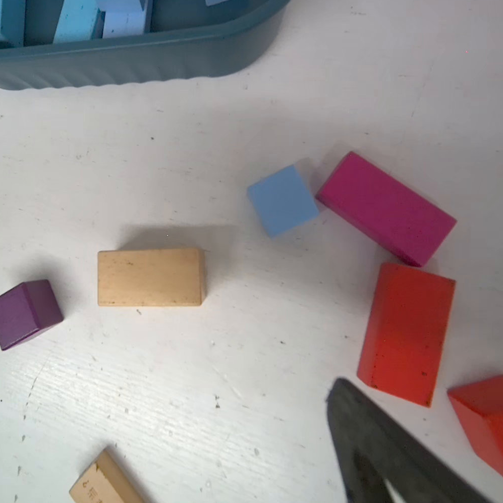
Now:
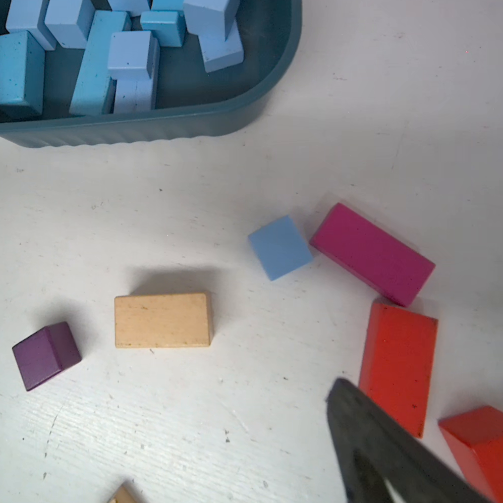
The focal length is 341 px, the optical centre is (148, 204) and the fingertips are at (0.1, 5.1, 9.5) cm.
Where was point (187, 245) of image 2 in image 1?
[180, 199]
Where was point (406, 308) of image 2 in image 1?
[420, 267]
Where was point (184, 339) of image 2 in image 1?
[173, 298]
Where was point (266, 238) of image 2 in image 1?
[267, 191]
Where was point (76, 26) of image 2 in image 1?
out of view
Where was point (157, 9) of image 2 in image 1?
out of view
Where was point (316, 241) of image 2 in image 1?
[323, 194]
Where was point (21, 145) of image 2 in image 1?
out of view
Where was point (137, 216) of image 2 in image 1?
[126, 166]
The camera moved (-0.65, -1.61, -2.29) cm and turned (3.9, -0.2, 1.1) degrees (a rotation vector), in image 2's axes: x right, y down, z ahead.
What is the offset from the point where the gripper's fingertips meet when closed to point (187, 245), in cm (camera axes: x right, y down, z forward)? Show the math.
In image 1: (180, 199)
Lens distortion: small, but non-square pixels can throw off triangulation
Depth ≈ 24.4 cm
Right of the camera = (x − centre x) × depth ÷ focal length = (187 − 148) × 24.4 ÷ 341 = 2.8 cm
Down from the camera = (y − centre y) × depth ÷ focal length = (245 − 204) × 24.4 ÷ 341 = 2.9 cm
From the fingertips = (right, down, depth) − fingertips = (2.8, 2.9, 24.4) − (0.1, 5.1, 9.5) = (2.7, -2.2, 14.9) cm
Between the fingers? no
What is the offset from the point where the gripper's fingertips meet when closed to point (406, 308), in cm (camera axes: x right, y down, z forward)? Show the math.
In image 1: (420, 267)
Lens distortion: small, but non-square pixels can throw off triangulation
Depth ≈ 19.6 cm
Right of the camera ≈ 14.8 cm
Down from the camera ≈ 5.6 cm
From the fingertips = (right, down, depth) − fingertips = (14.8, 5.6, 19.6) − (0.1, 5.1, 9.5) = (14.7, 0.5, 10.1) cm
Between the fingers? no
